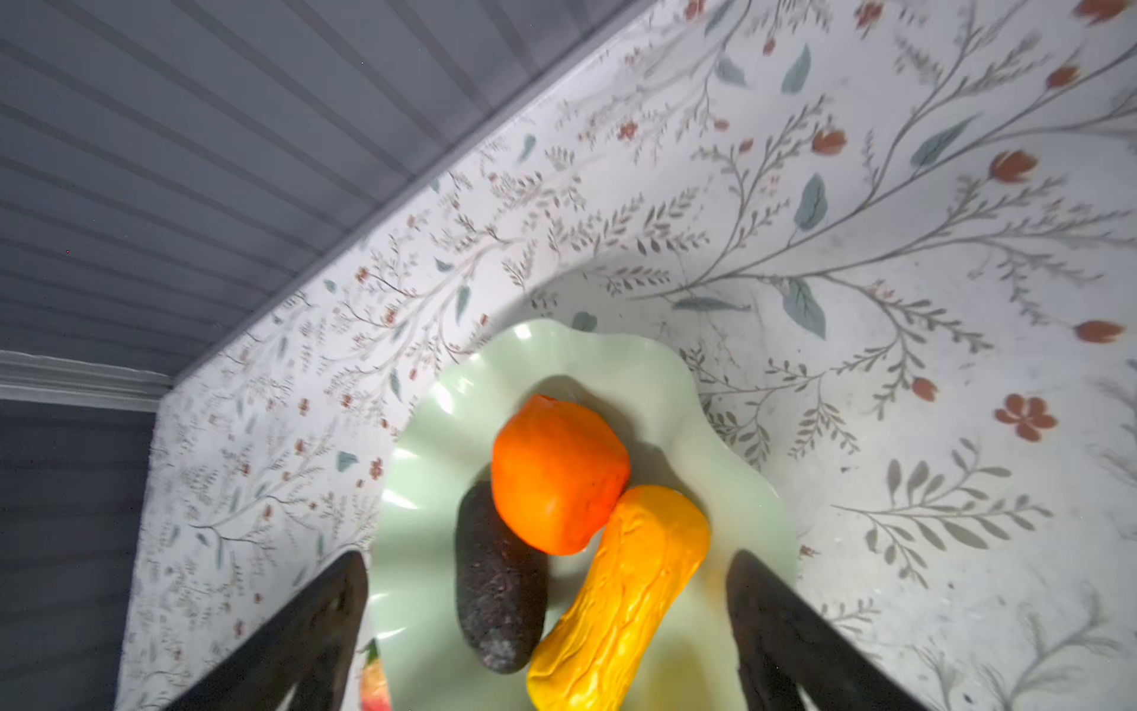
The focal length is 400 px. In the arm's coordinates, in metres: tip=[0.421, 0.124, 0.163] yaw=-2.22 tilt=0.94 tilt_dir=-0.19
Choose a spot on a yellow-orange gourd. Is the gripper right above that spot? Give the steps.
Yellow-orange gourd: pixel (657, 534)
Going straight down, the gripper lands at: (660, 537)
Error right in the picture ≈ -0.002 m
Error up in the picture ≈ 0.001 m
Picture right, in the arm's axes = (cos(yaw), sin(yaw)) = (cos(-2.22), sin(-2.22)) = (-0.605, -0.797)
Picture up, in the arm's axes = (-sin(yaw), cos(yaw)) = (0.797, -0.605)
Move = error right * picture right + error up * picture up = -0.002 * (-0.605, -0.797) + 0.001 * (0.797, -0.605) = (0.002, 0.001) m
Target = tip + move = (0.421, 0.124) + (0.002, 0.001) = (0.423, 0.125) m
Distance to move = sqrt(0.002^2 + 0.001^2) = 0.002 m
Lined up (within 0.02 m)? 0.002 < 0.02, so yes
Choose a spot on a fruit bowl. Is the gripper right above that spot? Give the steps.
Fruit bowl: pixel (625, 376)
Going straight down, the gripper lands at: (660, 537)
Error right in the picture ≈ -0.011 m
Error up in the picture ≈ 0.069 m
Picture right, in the arm's axes = (cos(yaw), sin(yaw)) = (cos(-2.22), sin(-2.22)) = (-0.605, -0.797)
Picture up, in the arm's axes = (-sin(yaw), cos(yaw)) = (0.797, -0.605)
Move = error right * picture right + error up * picture up = -0.011 * (-0.605, -0.797) + 0.069 * (0.797, -0.605) = (0.062, -0.033) m
Target = tip + move = (0.421, 0.124) + (0.062, -0.033) = (0.483, 0.091) m
Distance to move = sqrt(0.062^2 + (-0.033)^2) = 0.070 m
Lined up (within 0.02 m)? 0.070 >= 0.02, so no
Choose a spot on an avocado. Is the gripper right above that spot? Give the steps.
Avocado: pixel (503, 569)
Going straight down, the gripper lands at: (660, 537)
Error right in the picture ≈ -0.088 m
Error up in the picture ≈ -0.018 m
Picture right, in the arm's axes = (cos(yaw), sin(yaw)) = (cos(-2.22), sin(-2.22)) = (-0.605, -0.797)
Picture up, in the arm's axes = (-sin(yaw), cos(yaw)) = (0.797, -0.605)
Move = error right * picture right + error up * picture up = -0.088 * (-0.605, -0.797) + (-0.018) * (0.797, -0.605) = (0.039, 0.081) m
Target = tip + move = (0.421, 0.124) + (0.039, 0.081) = (0.460, 0.205) m
Distance to move = sqrt(0.039^2 + 0.081^2) = 0.090 m
Lined up (within 0.02 m)? 0.090 >= 0.02, so no
